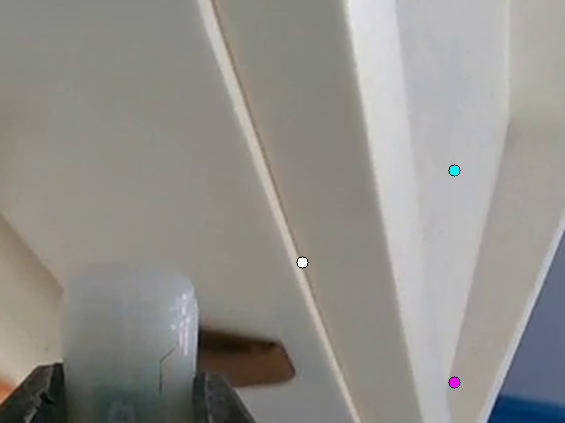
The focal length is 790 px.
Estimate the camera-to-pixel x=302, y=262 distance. 170 millimetres
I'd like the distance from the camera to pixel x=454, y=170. 286 millimetres
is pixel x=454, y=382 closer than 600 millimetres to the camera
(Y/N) Y
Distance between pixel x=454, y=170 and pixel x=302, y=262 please 130 millimetres
